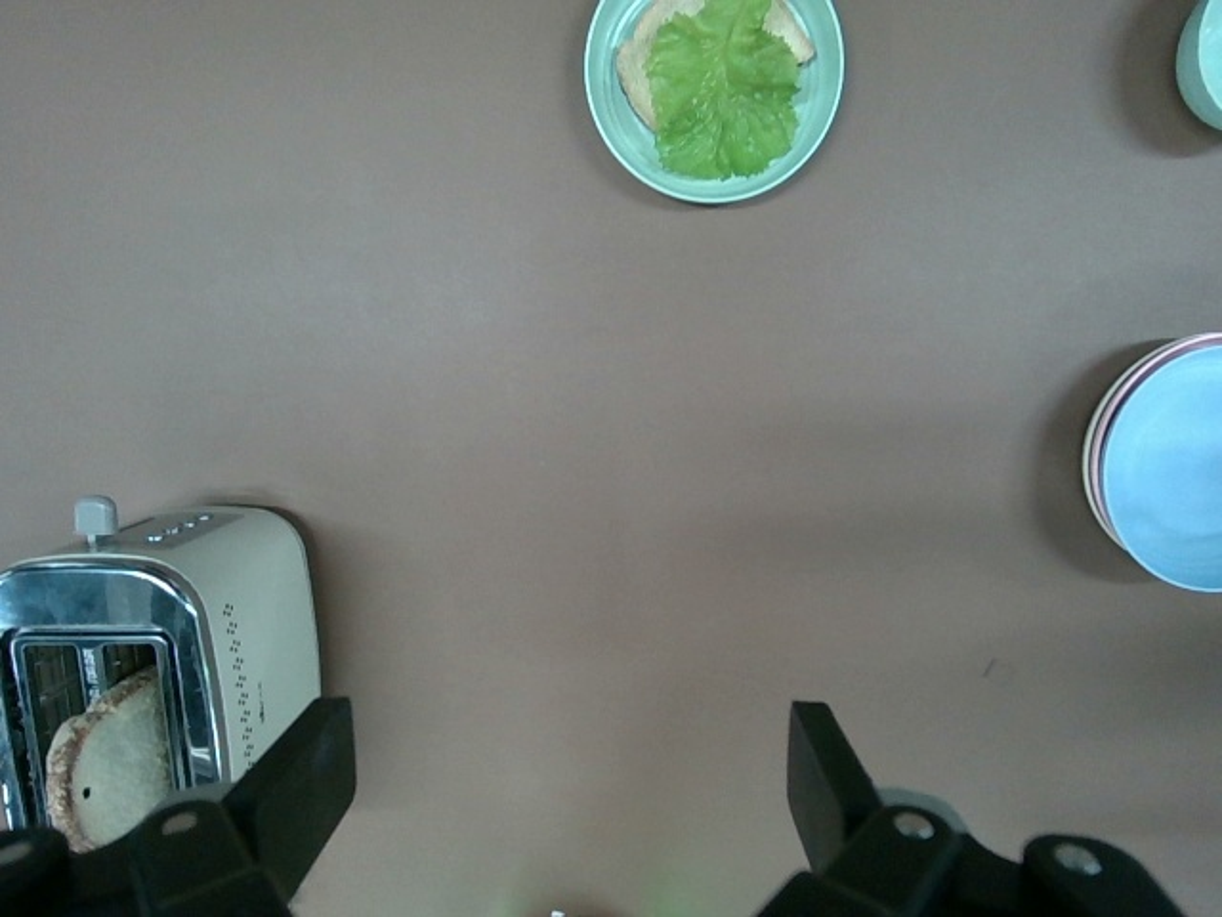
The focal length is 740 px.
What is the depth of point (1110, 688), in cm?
65.9
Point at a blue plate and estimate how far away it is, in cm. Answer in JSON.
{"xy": [1165, 440], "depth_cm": 59.7}
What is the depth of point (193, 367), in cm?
62.0
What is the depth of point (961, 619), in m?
0.65
